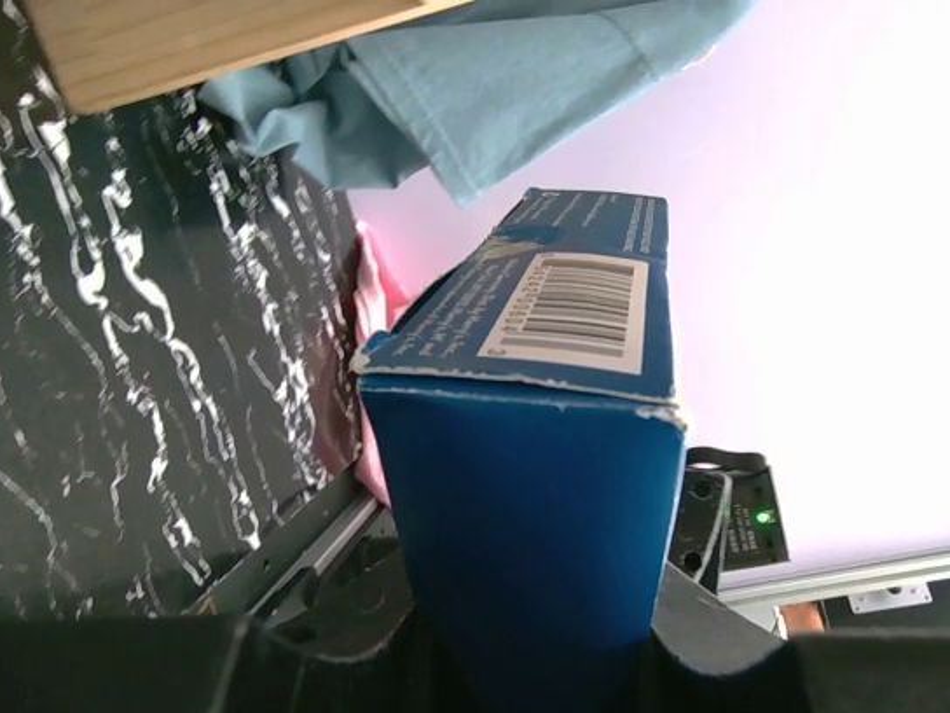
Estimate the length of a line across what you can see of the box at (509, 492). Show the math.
True size: about 3.2 cm
Edges: (393, 501), (679, 479)
Apparent size = sqrt((679 - 393)^2 + (501 - 479)^2) = 287 px
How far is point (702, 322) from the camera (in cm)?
80.3
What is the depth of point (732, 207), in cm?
75.8
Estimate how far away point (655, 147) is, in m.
0.74
